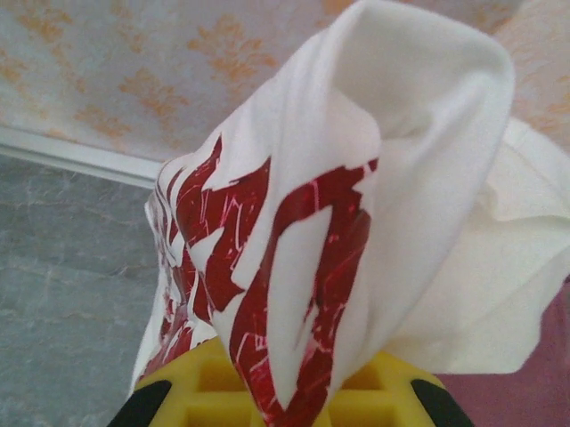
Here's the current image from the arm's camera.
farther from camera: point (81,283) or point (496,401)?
point (81,283)
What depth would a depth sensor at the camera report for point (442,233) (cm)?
around 7.8 centimetres
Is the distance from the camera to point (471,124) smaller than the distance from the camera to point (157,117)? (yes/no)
yes
